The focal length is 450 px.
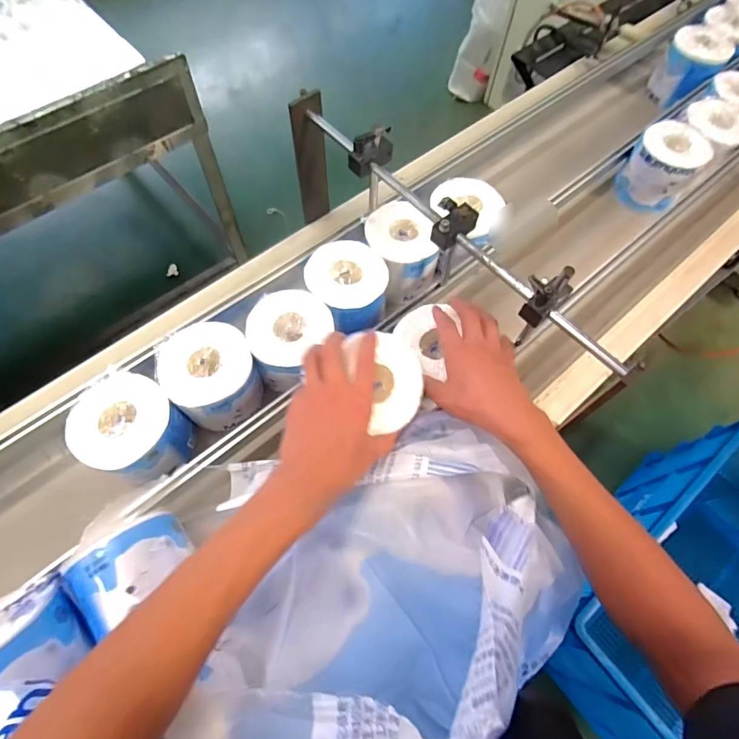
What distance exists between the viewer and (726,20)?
95.4 centimetres

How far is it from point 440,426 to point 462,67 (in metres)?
2.613

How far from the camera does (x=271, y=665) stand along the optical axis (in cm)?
42.5

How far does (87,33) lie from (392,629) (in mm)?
1722

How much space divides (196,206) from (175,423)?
1.527 metres

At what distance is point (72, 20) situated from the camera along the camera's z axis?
52.82 inches

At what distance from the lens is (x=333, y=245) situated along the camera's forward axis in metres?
0.657

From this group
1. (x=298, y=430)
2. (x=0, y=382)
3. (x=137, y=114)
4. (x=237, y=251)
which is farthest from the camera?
(x=0, y=382)

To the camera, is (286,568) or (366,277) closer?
(286,568)

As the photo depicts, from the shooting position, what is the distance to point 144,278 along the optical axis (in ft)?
7.783

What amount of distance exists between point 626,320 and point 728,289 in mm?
1860

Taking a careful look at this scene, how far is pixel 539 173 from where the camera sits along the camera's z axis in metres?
0.918

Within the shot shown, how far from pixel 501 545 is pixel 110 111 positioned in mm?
1176

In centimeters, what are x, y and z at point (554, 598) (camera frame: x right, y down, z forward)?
(18.0, 22.3, 44.2)

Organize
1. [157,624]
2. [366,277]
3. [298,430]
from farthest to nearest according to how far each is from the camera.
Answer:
[366,277] → [298,430] → [157,624]

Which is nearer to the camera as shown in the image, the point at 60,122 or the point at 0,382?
the point at 60,122

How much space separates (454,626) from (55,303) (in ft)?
7.269

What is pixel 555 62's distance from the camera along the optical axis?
112.4cm

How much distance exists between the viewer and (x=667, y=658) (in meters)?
0.360

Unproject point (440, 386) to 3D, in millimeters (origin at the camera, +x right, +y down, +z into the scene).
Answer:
(78, 18, 501)

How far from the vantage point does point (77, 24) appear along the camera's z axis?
1.333 meters

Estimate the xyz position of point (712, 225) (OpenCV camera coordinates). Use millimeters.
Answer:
(641, -269, 851)
